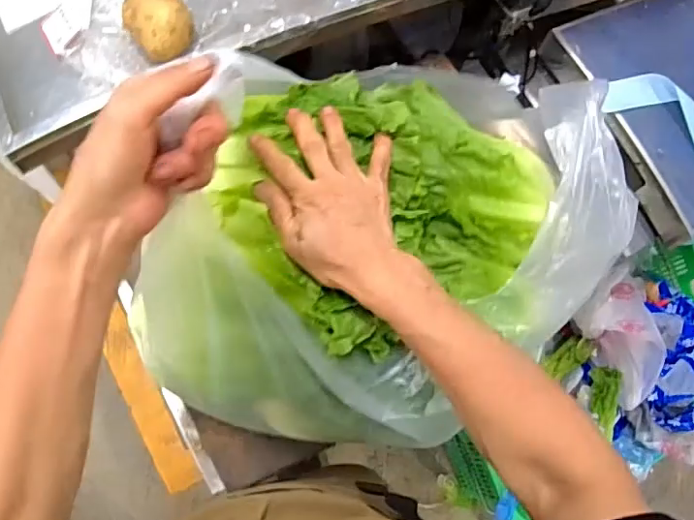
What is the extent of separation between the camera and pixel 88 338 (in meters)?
0.317

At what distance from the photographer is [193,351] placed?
49.9cm

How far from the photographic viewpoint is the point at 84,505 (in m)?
1.199

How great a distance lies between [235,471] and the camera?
0.719 metres

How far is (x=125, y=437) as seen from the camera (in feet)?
4.157

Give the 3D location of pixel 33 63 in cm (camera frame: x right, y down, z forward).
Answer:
(-37.4, -24.6, 62.6)

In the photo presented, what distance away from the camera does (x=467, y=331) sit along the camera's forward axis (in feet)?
1.337

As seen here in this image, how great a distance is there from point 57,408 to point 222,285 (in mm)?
158

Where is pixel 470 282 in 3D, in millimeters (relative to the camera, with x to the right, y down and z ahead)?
(110, 20, 523)

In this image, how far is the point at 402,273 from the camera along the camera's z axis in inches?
17.08

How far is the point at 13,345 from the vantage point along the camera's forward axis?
0.296 metres

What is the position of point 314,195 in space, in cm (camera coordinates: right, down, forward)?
(-2.5, -5.0, 45.9)

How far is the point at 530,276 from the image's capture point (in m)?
0.489
